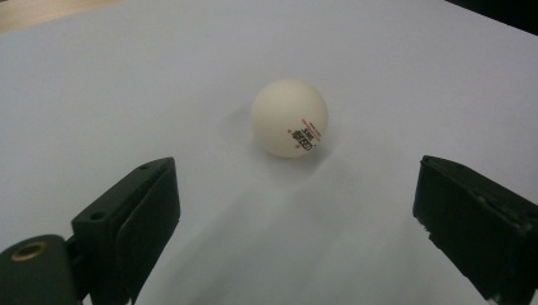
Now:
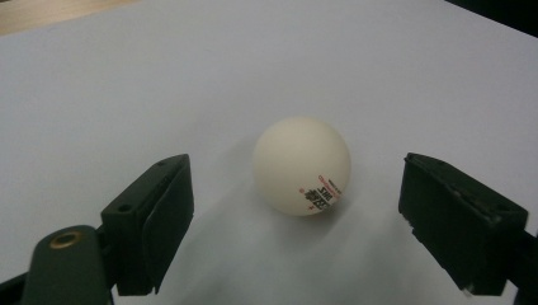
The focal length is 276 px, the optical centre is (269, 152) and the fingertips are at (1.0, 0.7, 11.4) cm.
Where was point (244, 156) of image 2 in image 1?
[242, 118]
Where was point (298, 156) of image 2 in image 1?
[285, 106]
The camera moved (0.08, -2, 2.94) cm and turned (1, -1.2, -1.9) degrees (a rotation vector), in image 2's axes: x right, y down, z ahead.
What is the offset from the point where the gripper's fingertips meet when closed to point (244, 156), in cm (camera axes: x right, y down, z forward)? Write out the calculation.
In image 1: (242, 118)
Lens distortion: small
Corrected for the turn = (242, 118) rotated by (-1, 1.2, 1.9) degrees = (249, 122)
Disparity in y = 122 − 156 = -34 px
Pixels from centre = 122 − 152 = -30 px
Depth = (focal length × move down − pixels from centre × move ahead) / disparity = (276 × (-2) − (-30) × 2.94) / (-34) = (-552 − (-88.2)) / (-34) = -463.8 / (-34) = 13.6 cm
Right of the camera = (x − centre x) × depth / focal length = (244 − 269) × 13.6 / 276 = -1.2 cm
Down from the camera = (y − centre y) × depth / focal length = (156 − 152) × 13.6 / 276 = 0.2 cm
From the fingertips = (right, down, depth) − fingertips = (-1.2, 0.2, 13.6) − (1.0, 0.7, 11.4) = (-2.2, -0.5, 2.2) cm
If I closed now, would that point be between the fingertips? no
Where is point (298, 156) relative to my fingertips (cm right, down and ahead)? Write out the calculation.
In image 1: (285, 106)
Lens distortion: small
Corrected for the turn = (285, 106) rotated by (-1, 1.2, 1.9) degrees = (292, 112)
Disparity in y = 112 − 156 = -44 px
Pixels from centre = 112 − 152 = -40 px
Depth = (focal length × move down − pixels from centre × move ahead) / disparity = (276 × (-2) − (-40) × 2.94) / (-44) = (-552 − (-117.6)) / (-44) = -434.4 / (-44) = 9.9 cm
Right of the camera = (x − centre x) × depth / focal length = (298 − 269) × 9.9 / 276 = 1.0 cm
Down from the camera = (y − centre y) × depth / focal length = (156 − 152) × 9.9 / 276 = 0.1 cm
From the fingertips = (right, down, depth) − fingertips = (1.0, 0.1, 9.9) − (1.0, 0.7, 11.4) = (0.0, -0.6, -1.5) cm
If I closed now, would that point be between the fingertips? maybe
